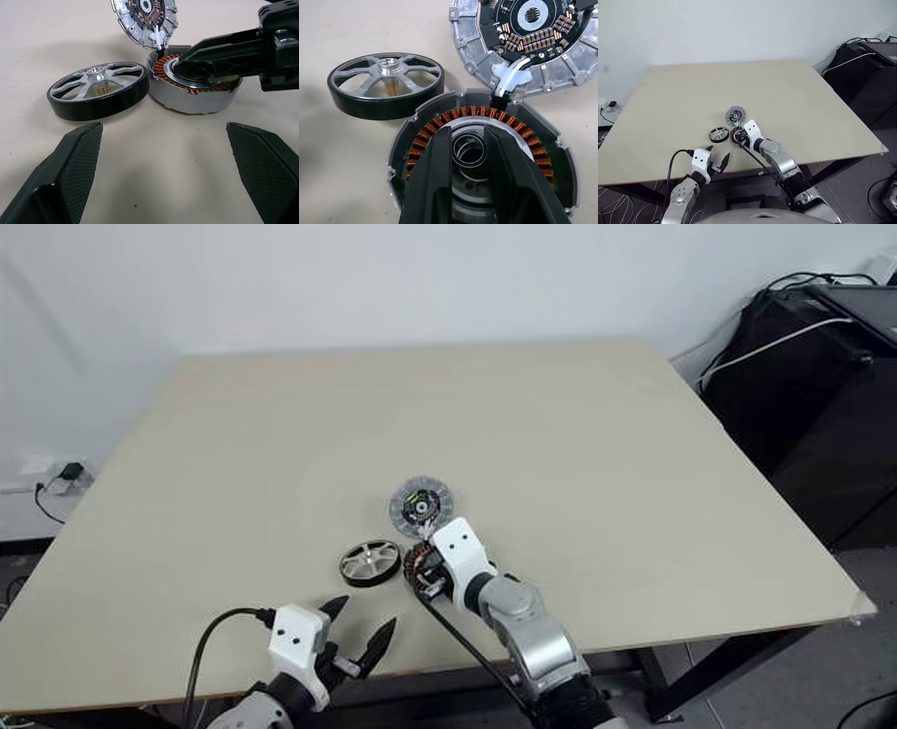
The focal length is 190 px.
[request] From this vantage point, how far off is point x=520, y=96?
a. 11.1 centimeters
b. 7.6 centimeters
[reply] a
[request] Quick one: depth of point x=569, y=179?
a. 8.6 centimeters
b. 15.0 centimeters
c. 26.1 centimeters
d. 4.9 centimeters
[reply] a
[request] how much deeper in the frame is point x=566, y=48 than point x=537, y=170
a. 3.8 centimeters
b. 1.8 centimeters
c. 8.3 centimeters
d. 0.8 centimeters
[reply] a
[request] How far is point x=498, y=65 from me, looking through this camera?
a. 17.6 centimeters
b. 11.1 centimeters
[reply] b
[request] If I'm looking through this camera, how far away is point x=384, y=126?
a. 31.9 centimeters
b. 9.2 centimeters
c. 13.9 centimeters
d. 21.1 centimeters
[reply] c
[request] How far off is point x=520, y=96 from point x=537, y=170?
a. 3.8 centimeters
b. 5.7 centimeters
[reply] b
[request] Point x=566, y=48 to point x=384, y=40, how far?
a. 11.3 centimeters
b. 17.9 centimeters
[reply] b
[request] In this image, is point x=384, y=40 over 40 centimeters away from the camera?
a. Yes
b. No
[reply] b
